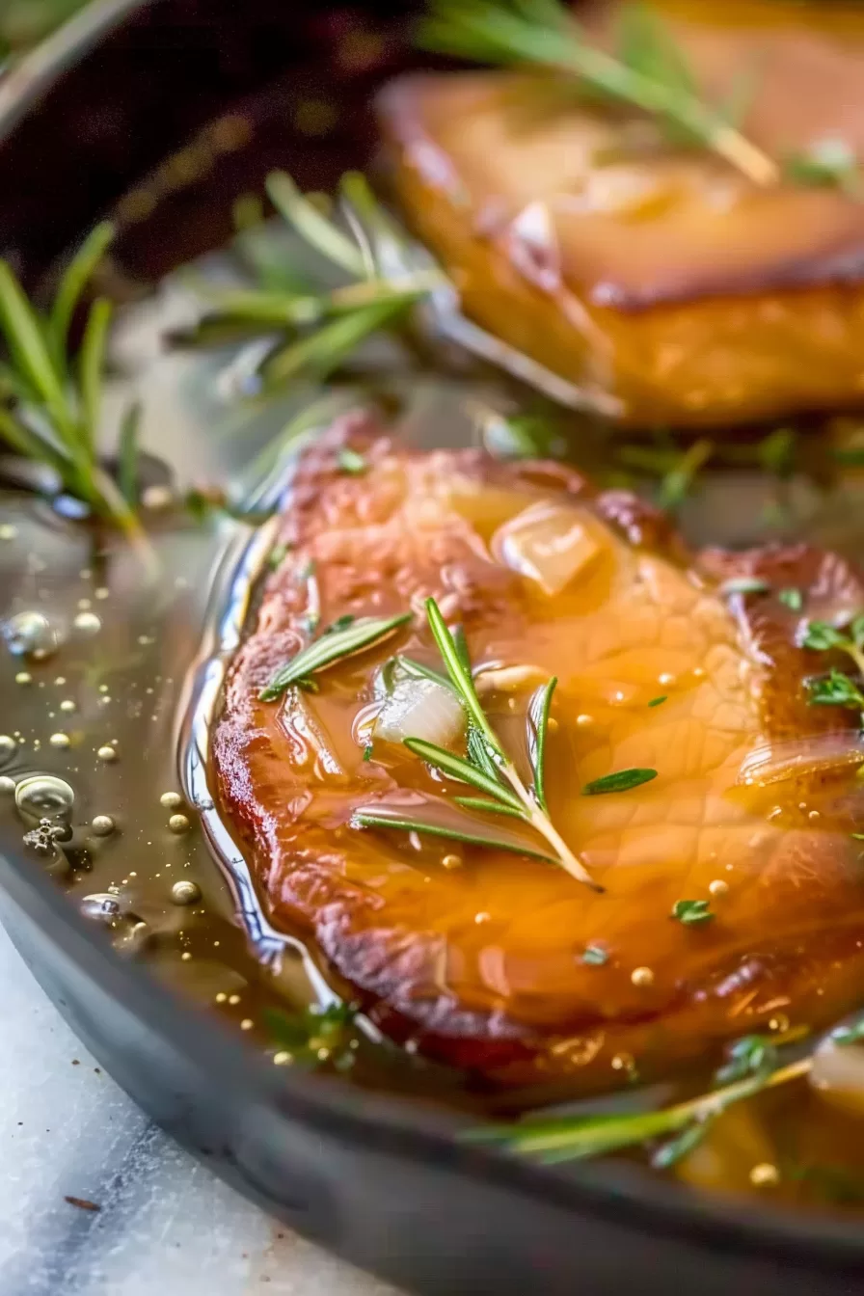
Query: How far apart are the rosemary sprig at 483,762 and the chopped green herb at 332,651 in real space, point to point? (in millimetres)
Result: approx. 24 millimetres
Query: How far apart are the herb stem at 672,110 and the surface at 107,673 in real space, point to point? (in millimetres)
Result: approx. 117 millimetres
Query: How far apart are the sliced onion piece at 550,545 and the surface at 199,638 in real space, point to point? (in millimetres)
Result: approx. 44 millimetres
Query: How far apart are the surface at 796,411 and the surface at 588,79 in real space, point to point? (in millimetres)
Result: approx. 61 millimetres
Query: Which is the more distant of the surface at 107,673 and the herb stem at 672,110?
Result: the herb stem at 672,110
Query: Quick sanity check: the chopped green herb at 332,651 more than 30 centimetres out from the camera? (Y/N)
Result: N
